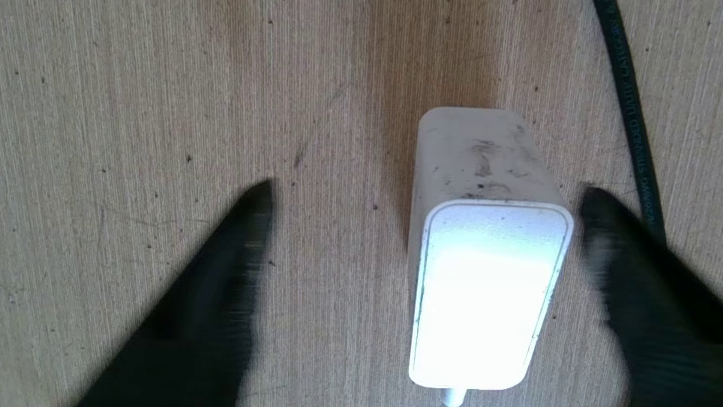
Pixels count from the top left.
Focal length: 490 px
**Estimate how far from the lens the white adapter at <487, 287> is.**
9.7 cm

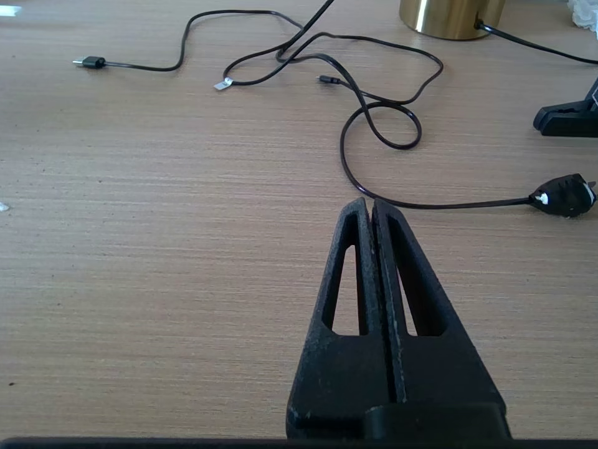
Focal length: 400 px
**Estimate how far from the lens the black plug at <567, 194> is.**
28.3 cm

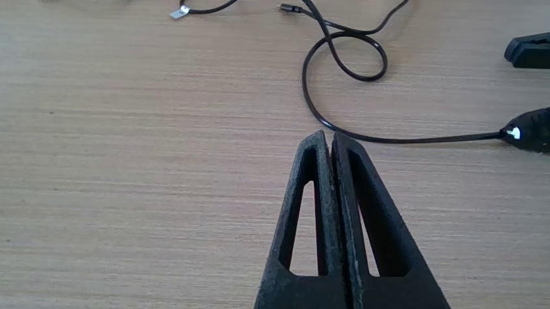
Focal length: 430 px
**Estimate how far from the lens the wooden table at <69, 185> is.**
28.8 cm

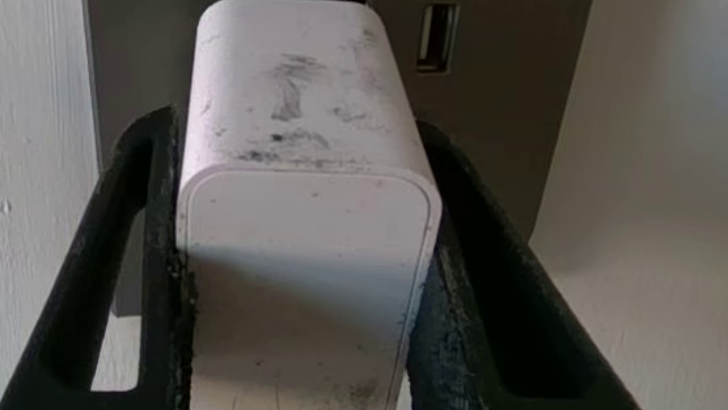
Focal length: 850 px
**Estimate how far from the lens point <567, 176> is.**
18.5 cm

